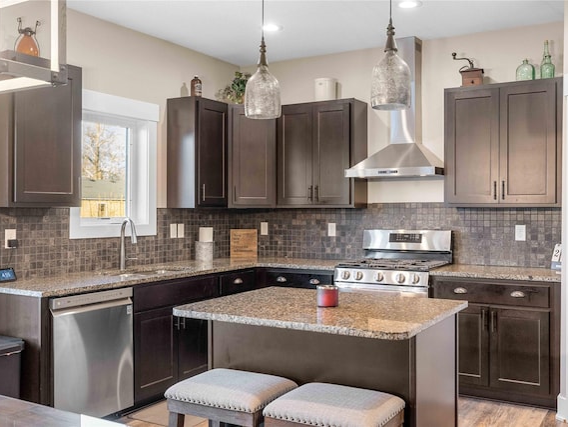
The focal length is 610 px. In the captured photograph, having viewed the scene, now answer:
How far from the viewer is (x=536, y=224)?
183 inches

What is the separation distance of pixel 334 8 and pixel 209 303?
2.49m

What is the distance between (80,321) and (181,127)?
6.83 ft

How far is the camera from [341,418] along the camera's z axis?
2.18 metres

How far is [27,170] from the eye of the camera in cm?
365

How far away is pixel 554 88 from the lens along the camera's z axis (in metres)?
4.27

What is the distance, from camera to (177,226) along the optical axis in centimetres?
531

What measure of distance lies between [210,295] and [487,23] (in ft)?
9.79

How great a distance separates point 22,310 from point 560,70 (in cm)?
409

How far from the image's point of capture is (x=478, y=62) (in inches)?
193

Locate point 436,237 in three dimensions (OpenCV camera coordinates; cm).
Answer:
(127, 20, 504)

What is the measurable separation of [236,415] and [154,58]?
3.50 m

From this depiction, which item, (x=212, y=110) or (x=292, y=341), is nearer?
(x=292, y=341)

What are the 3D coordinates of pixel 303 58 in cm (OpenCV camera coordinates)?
(19, -147, 576)

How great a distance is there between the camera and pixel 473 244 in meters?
4.92

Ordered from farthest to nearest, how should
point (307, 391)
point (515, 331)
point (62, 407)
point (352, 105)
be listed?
point (352, 105)
point (515, 331)
point (62, 407)
point (307, 391)

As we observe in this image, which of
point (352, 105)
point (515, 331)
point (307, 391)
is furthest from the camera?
point (352, 105)

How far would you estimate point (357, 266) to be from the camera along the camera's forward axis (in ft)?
15.5

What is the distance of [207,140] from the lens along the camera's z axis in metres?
5.17

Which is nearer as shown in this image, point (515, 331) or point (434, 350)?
point (434, 350)

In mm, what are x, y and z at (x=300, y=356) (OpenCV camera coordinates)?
(77, 650, 2759)

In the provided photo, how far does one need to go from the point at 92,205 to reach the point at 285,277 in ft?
5.40

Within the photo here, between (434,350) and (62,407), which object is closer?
(434,350)
